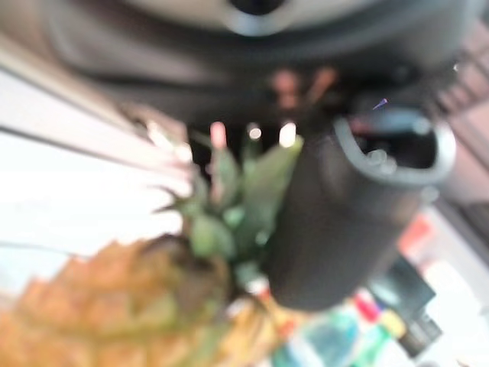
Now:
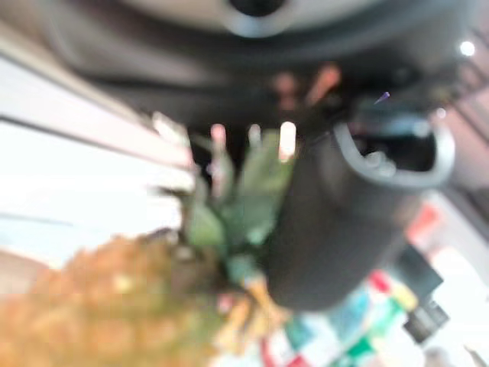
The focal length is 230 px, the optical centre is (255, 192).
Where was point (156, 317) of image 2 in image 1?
moved
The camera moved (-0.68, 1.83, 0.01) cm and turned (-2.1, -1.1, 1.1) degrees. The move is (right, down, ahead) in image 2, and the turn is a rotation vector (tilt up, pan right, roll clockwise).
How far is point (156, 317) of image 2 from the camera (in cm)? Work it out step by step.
Same point in image 1: it moved, so can't triangulate
Depth ≈ 7.3 cm
